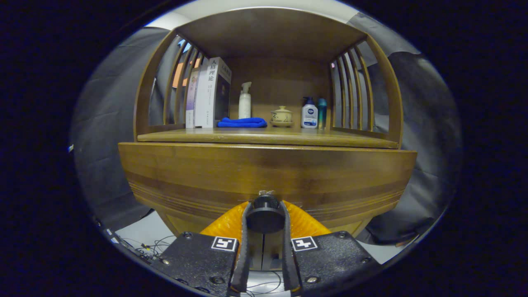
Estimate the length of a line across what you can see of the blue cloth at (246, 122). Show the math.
Real size: about 14.1 cm
Edge pixels: (218, 122), (266, 122)
Size in the image = 266 - 218 = 48 px
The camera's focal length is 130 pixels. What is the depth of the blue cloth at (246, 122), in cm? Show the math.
Distance from the camera = focal length * real size / size in the image = 130 * 14.1 / 48 = 38.2 cm
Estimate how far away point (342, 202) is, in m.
0.161
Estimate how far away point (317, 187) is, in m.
0.154
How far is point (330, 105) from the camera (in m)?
0.481
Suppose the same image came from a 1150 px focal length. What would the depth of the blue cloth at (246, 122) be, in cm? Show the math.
Distance from the camera = focal length * real size / size in the image = 1150 * 14.1 / 48 = 337.8 cm
